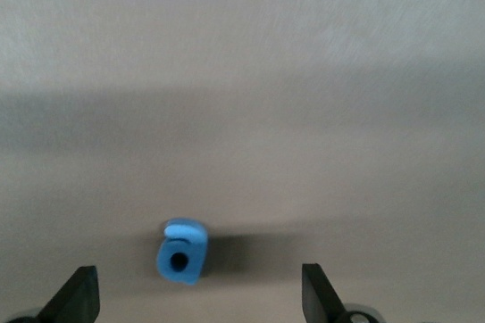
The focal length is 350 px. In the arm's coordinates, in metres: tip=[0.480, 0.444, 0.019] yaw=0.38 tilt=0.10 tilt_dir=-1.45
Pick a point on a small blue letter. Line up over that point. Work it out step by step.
Small blue letter: pixel (181, 252)
Where the gripper would land: (202, 254)
Gap right in the image ≈ -0.012 m
Gap up in the image ≈ -0.002 m
Image right, in the arm's axes = (cos(yaw), sin(yaw)) = (cos(0.38), sin(0.38)) = (0.929, 0.371)
Image up, in the arm's axes = (-sin(yaw), cos(yaw)) = (-0.371, 0.929)
Move = gap right × image right + gap up × image up = -0.012 × (0.929, 0.371) + (-0.002) × (-0.371, 0.929) = (-0.010, -0.006) m
Goal = tip + move = (0.480, 0.444) + (-0.010, -0.006) = (0.470, 0.438) m
Length of the move = √((-0.010)² + (-0.006)²) = 0.012 m
Lined up before moving (within 0.02 m)? 0.012 < 0.02, so yes
